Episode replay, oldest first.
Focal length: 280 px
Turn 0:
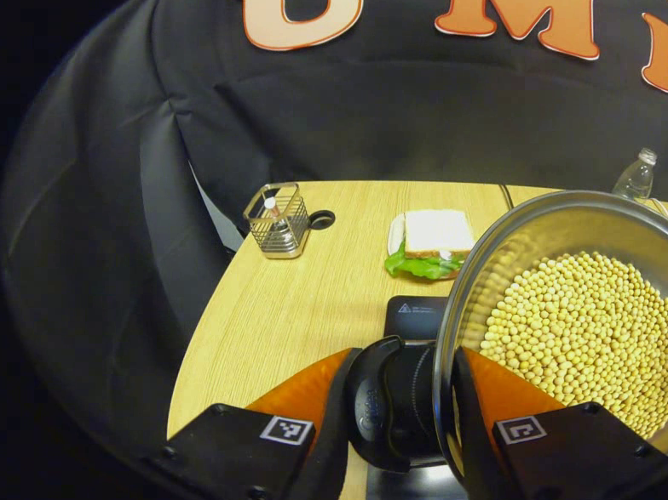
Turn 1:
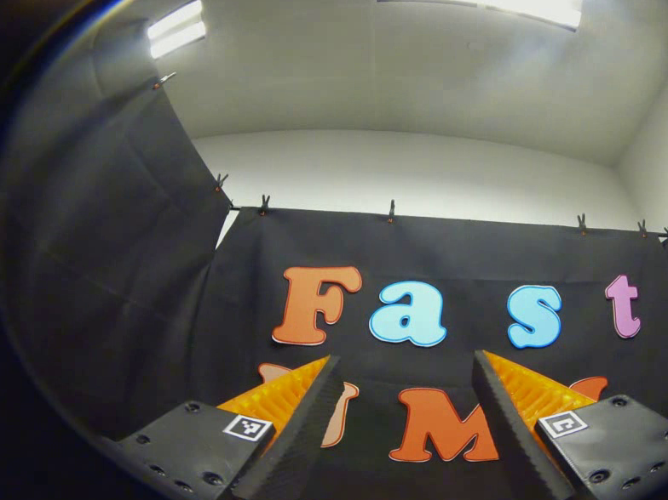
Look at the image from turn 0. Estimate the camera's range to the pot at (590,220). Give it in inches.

~5 inches.

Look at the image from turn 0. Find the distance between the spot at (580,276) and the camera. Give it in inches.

~6 inches.

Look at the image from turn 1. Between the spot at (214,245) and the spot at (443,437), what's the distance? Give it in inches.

~36 inches.

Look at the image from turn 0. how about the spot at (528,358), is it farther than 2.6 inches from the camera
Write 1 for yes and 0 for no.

1

